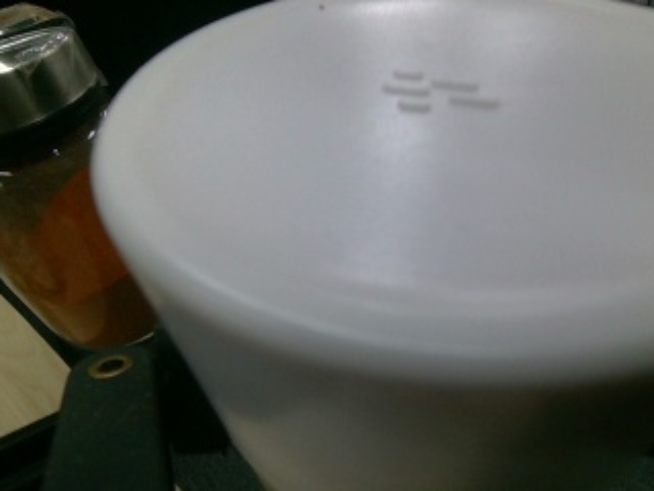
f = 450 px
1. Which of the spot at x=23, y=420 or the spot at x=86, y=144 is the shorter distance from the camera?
The spot at x=86, y=144
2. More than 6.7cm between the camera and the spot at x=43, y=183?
Yes
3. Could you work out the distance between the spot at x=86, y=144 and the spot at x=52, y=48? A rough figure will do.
Around 3cm
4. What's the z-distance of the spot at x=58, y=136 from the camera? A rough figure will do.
Around 13cm
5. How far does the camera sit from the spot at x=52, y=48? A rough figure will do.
Around 13cm
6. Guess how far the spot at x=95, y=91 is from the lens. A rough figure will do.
Around 14cm
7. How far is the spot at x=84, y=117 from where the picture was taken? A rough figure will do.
Around 14cm
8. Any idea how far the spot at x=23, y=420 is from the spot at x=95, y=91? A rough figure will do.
Around 36cm
